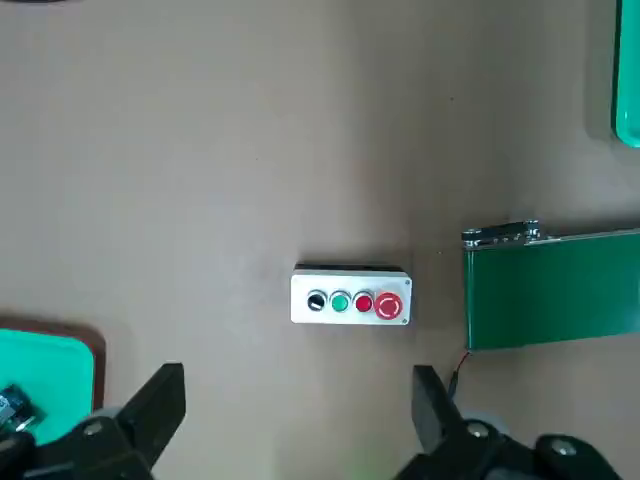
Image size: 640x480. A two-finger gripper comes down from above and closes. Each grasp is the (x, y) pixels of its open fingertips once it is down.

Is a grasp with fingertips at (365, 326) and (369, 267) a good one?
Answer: Yes

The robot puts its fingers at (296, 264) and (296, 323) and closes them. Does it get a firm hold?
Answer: No

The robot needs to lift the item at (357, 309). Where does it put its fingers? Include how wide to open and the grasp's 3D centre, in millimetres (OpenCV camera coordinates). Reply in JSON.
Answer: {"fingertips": [[357, 326], [374, 268]], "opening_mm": 89, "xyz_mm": [64, 75, 559]}

